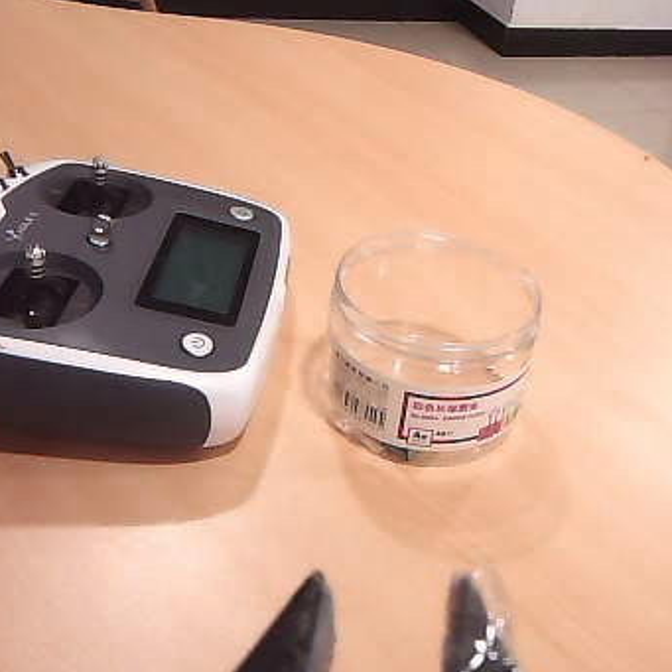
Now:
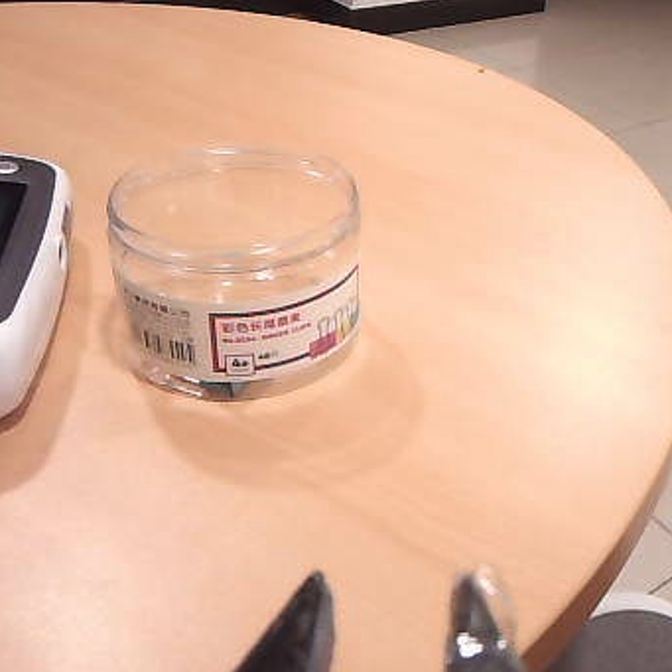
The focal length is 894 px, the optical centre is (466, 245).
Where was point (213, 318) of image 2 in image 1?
[408, 396]
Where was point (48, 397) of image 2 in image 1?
[257, 429]
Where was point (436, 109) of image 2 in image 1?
[601, 194]
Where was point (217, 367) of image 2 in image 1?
[401, 435]
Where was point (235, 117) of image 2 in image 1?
[420, 174]
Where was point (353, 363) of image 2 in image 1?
[509, 449]
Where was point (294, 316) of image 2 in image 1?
[473, 405]
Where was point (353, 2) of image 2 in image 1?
[511, 21]
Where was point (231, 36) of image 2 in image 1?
[420, 85]
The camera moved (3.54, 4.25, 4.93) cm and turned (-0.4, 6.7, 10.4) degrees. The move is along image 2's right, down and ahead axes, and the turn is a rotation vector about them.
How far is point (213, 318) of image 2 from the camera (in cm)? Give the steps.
In image 1: (408, 396)
Lens distortion: small
Without the rotation = (408, 396) rotated by (0.4, -6.7, -10.4) degrees = (331, 409)
Shift in x = 331 - 213 = 118 px
Pixels from centre = 331 - 466 = -135 px
Depth = (focal length · move right - pixels from centre · move ahead) / shift = (894 · 3.54 - (-135) · 4.93) / 118 = (3164.76 - (-665.55)) / 118 = 3830.31 / 118 = 32.5 cm
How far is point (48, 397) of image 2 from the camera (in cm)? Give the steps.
In image 1: (257, 429)
Lens distortion: small
Without the rotation = (257, 429) rotated by (0.4, -6.7, -10.4) degrees = (182, 474)
Shift in x = 182 - 48 = 134 px
Pixels from centre = 182 - 466 = -284 px
Depth = (focal length · move right - pixels from centre · move ahead) / shift = (894 · 3.54 - (-284) · 4.93) / 134 = (3164.76 - (-1400.12)) / 134 = 4564.88 / 134 = 34.1 cm
